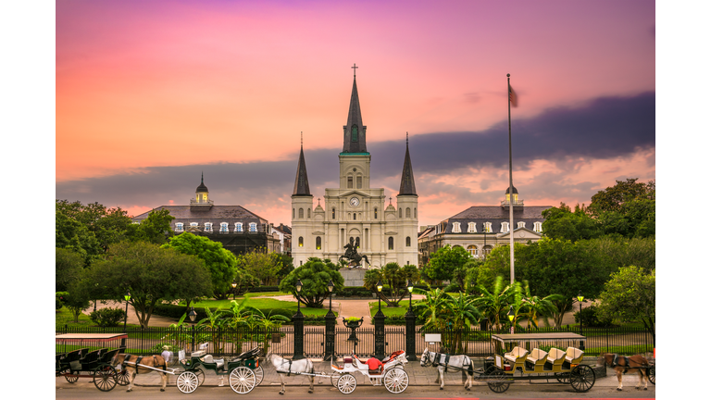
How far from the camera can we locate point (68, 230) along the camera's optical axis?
45125 mm

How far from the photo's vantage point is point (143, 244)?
34.2 metres

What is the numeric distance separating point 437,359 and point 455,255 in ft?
174

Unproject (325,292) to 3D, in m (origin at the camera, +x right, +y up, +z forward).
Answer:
(-2.47, -7.56, 40.72)

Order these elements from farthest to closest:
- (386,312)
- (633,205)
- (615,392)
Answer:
(633,205), (386,312), (615,392)

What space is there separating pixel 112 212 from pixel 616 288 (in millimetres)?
64215

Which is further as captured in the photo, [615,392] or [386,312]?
[386,312]

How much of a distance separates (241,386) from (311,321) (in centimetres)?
1621

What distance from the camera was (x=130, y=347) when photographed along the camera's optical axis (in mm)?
22594

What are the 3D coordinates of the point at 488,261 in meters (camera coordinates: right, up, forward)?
(10.70, -4.96, 39.94)

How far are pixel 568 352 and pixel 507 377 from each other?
6.85 feet

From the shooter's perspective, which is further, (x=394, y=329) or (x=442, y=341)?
(x=394, y=329)

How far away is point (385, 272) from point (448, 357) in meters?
34.5

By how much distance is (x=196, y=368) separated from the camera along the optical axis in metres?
15.7

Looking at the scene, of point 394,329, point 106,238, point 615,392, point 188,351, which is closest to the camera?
point 615,392

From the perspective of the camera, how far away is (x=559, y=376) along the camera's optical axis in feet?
49.2

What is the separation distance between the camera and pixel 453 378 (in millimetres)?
16984

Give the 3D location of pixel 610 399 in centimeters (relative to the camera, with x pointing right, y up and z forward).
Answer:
(736, -576, 1431)

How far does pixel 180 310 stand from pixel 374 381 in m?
25.4

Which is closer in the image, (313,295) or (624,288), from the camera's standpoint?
(624,288)

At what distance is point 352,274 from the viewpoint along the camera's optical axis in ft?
189

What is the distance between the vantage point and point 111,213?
67000 mm

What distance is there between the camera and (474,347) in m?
21.8
